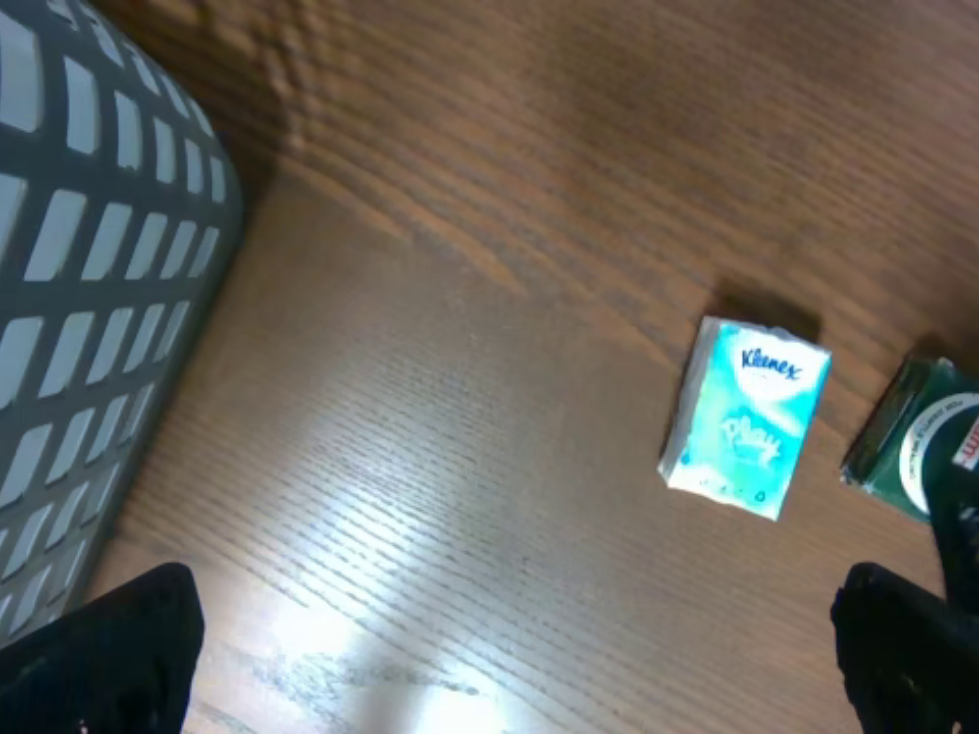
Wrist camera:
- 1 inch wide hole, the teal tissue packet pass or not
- No
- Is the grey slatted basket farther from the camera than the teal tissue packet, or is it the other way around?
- The teal tissue packet
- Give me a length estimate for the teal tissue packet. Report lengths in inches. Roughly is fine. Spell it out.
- Three inches
